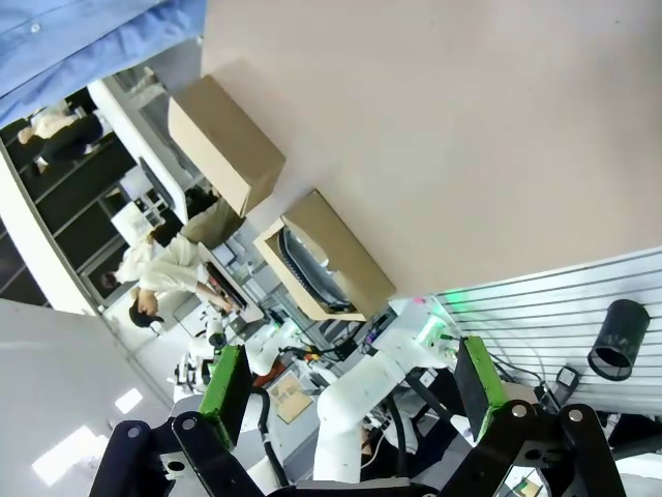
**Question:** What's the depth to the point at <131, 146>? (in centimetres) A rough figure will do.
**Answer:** around 195 centimetres

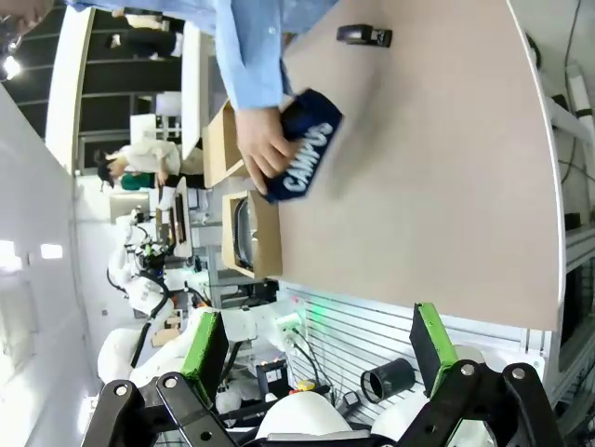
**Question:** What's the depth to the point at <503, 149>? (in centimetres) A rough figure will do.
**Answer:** around 34 centimetres

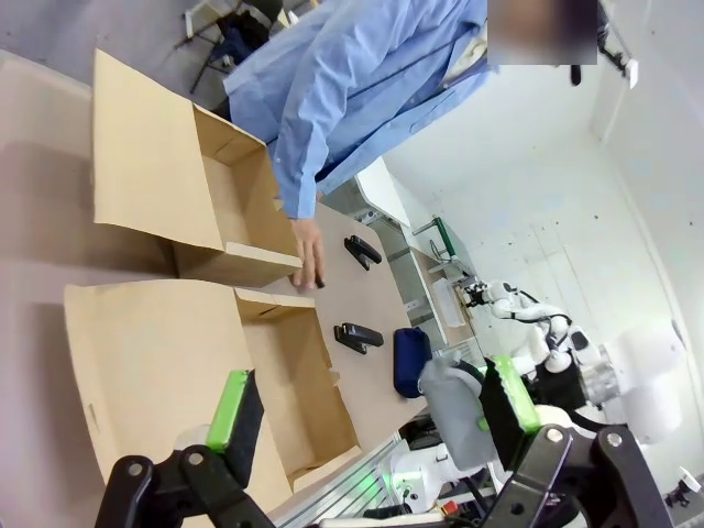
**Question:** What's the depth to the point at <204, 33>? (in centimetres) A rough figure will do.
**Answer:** around 222 centimetres

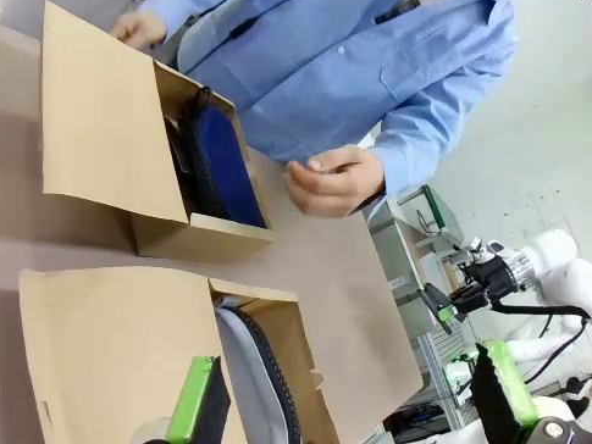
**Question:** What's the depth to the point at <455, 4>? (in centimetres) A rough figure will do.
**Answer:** around 68 centimetres

